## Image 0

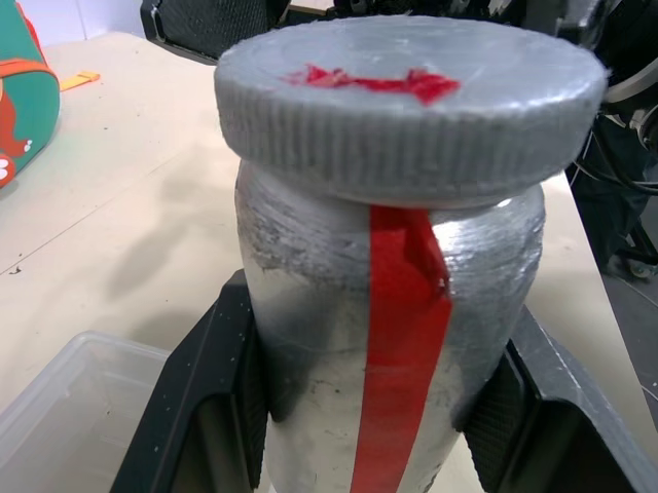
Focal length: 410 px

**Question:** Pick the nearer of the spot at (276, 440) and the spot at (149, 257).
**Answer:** The spot at (276, 440).

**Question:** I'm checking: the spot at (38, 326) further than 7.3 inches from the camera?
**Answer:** Yes.

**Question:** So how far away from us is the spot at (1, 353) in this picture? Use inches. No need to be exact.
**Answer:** 9 inches.

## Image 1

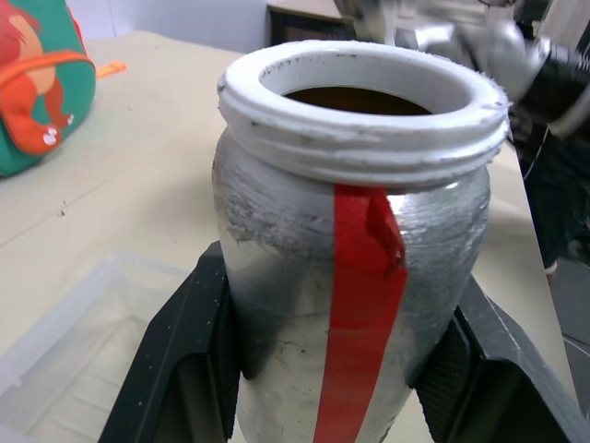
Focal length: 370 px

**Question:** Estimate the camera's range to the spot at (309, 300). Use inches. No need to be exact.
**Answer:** 2 inches.

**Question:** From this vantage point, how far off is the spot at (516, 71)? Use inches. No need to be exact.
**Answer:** 11 inches.

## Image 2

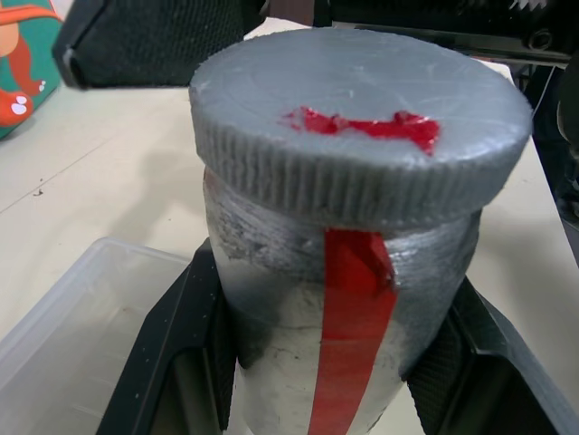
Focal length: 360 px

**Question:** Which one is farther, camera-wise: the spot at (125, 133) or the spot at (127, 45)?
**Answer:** The spot at (125, 133).

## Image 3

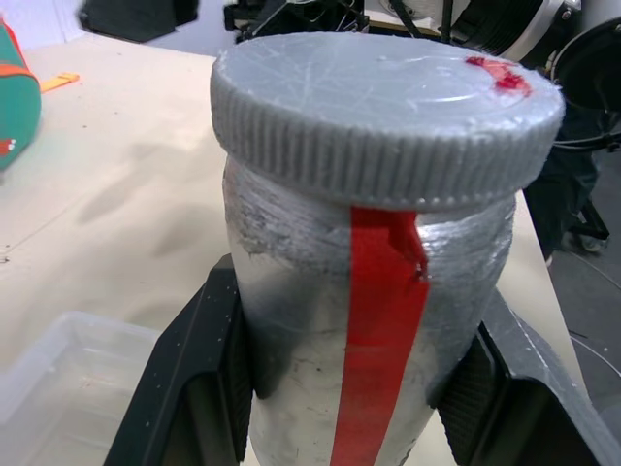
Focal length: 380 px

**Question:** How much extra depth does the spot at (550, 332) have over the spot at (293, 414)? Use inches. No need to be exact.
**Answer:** 8 inches.

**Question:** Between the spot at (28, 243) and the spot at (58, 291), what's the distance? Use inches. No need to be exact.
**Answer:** 3 inches.

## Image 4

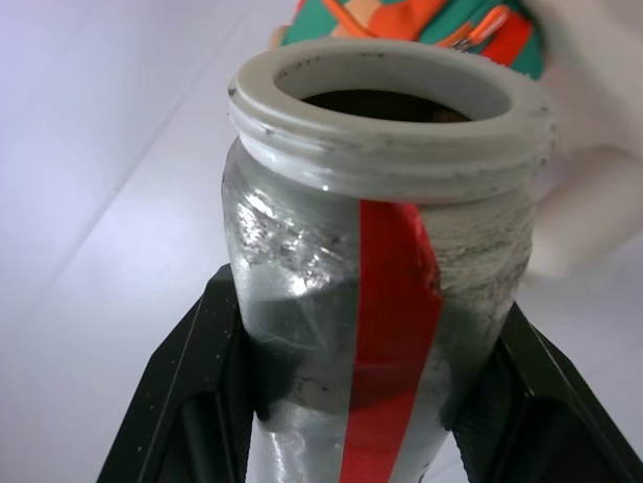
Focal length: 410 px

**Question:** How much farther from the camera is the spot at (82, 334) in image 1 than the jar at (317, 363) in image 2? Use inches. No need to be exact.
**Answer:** 6 inches.

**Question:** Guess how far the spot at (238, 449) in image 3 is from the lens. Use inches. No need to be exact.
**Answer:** 3 inches.

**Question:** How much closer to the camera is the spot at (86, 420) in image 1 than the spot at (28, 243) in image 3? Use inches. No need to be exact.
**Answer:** 4 inches.

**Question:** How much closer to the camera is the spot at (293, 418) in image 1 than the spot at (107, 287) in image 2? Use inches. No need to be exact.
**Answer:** 5 inches.

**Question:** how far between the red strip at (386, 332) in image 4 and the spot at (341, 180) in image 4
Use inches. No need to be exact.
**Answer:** 1 inch.

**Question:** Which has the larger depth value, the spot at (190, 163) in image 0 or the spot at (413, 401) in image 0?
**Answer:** The spot at (190, 163) in image 0.

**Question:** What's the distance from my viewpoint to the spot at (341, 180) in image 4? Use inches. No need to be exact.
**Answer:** 2 inches.

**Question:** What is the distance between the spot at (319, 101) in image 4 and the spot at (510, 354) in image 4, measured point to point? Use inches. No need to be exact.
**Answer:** 2 inches.

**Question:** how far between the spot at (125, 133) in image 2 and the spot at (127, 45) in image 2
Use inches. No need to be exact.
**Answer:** 12 inches.

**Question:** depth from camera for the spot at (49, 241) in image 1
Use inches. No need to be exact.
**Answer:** 11 inches.

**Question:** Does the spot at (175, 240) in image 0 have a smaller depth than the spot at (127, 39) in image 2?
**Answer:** No.

